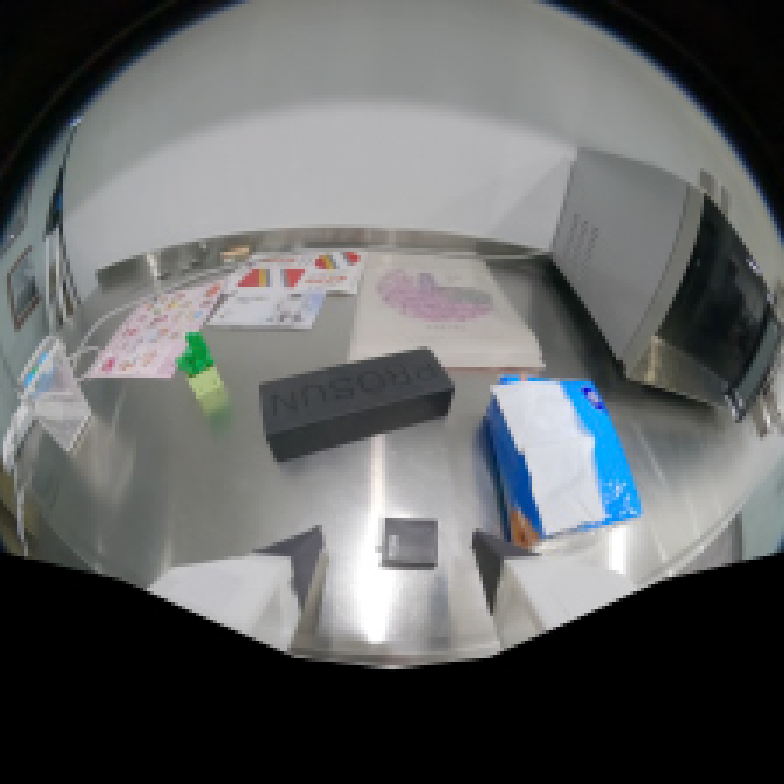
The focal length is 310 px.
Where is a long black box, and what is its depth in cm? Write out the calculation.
Location: (355, 400)
Opposite edges: (262, 425), (449, 378)
Apparent span = sqrt((449 - 262)^2 + (425 - 378)^2) = 193 px
Real span ≈ 15.4 cm
Depth = focal length * real span / apparent span = 310 * 15.4 / 193 = 24.7 cm
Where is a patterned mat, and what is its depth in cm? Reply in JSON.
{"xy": [439, 299], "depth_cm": 39.7}
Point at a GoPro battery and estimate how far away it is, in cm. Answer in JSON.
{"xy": [411, 540], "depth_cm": 18.5}
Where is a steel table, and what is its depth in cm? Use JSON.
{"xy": [264, 509], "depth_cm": 20.3}
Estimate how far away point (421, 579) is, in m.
0.18
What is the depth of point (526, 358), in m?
0.32
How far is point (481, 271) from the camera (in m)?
0.48
